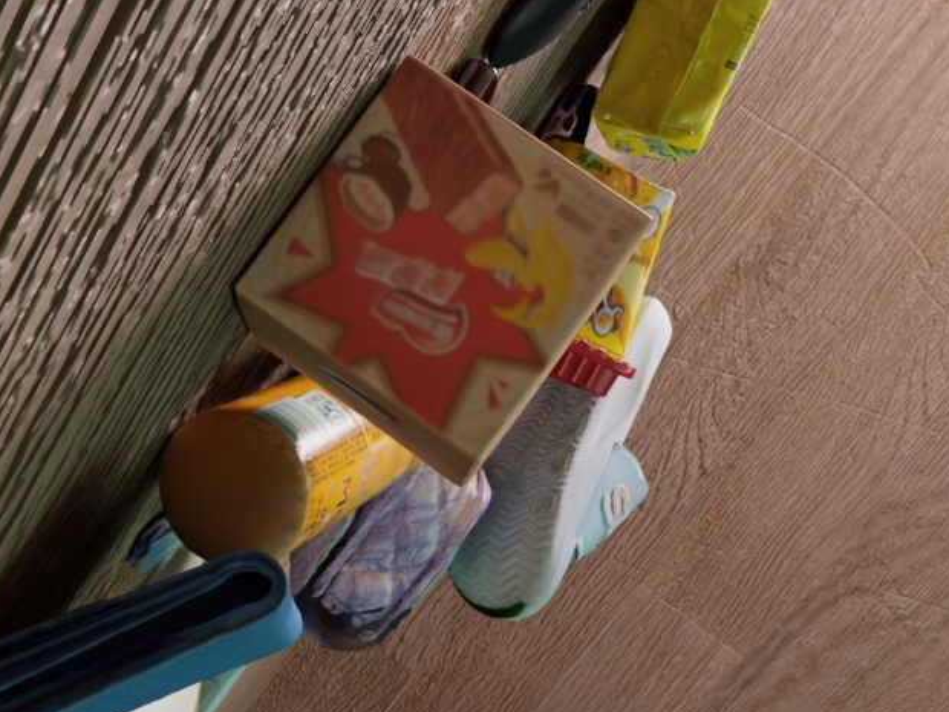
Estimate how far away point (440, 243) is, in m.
0.420
